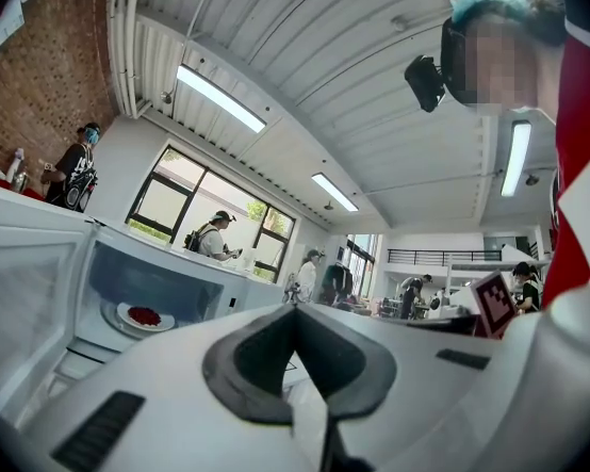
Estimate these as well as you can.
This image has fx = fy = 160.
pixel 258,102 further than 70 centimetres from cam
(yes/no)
Yes
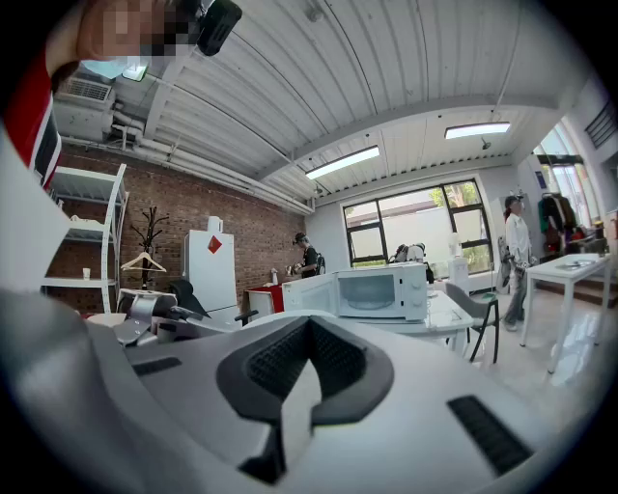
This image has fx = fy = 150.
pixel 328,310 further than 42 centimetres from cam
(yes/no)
Yes
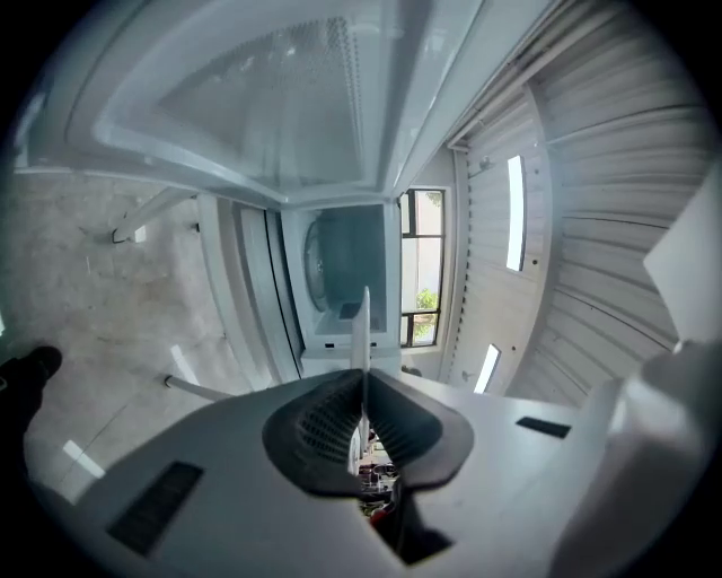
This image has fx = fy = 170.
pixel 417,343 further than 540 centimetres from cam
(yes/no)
No
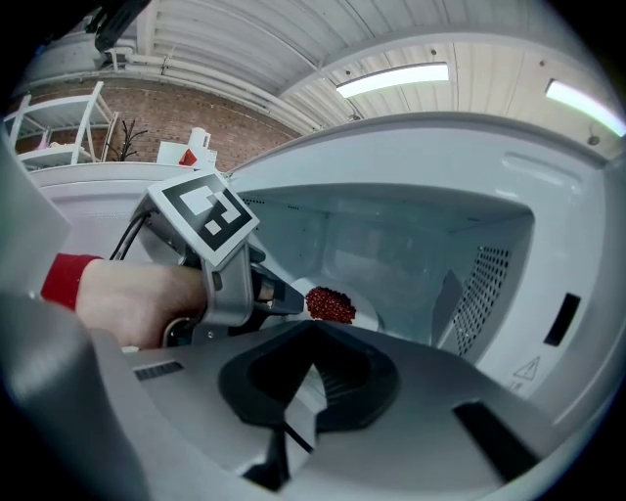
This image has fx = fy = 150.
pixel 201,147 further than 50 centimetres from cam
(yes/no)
Yes
